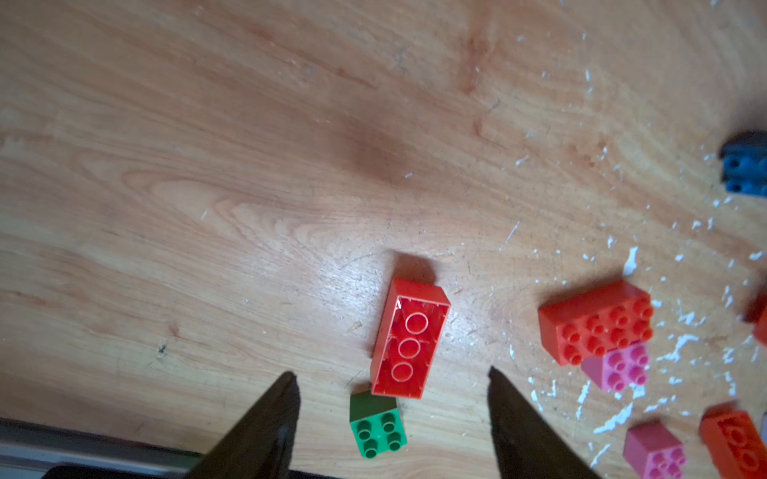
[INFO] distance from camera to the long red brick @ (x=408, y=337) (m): 0.152
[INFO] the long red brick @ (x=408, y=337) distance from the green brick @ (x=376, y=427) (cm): 6.8
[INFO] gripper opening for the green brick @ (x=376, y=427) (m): 0.032
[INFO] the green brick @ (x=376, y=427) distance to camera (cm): 17.3
